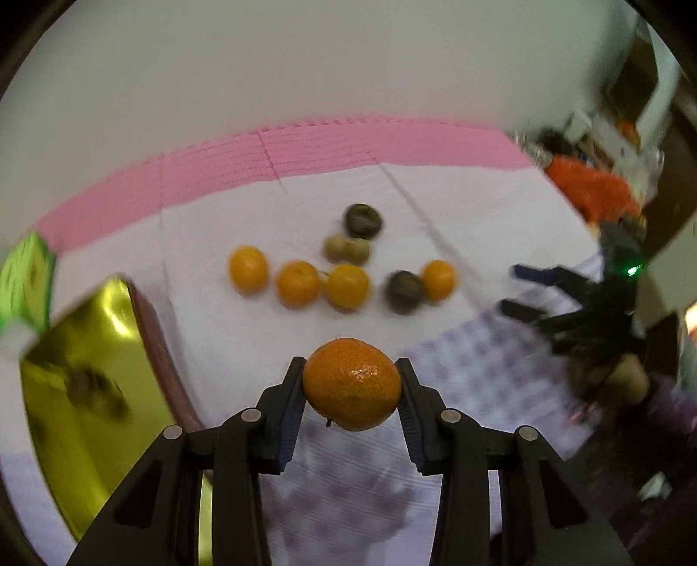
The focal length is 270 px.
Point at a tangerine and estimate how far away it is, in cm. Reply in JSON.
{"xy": [352, 384], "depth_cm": 9.2}
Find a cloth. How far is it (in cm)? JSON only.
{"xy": [479, 383], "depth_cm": 23.1}
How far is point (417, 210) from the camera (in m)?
0.331
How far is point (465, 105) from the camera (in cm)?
46.5
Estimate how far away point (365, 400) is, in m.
0.091
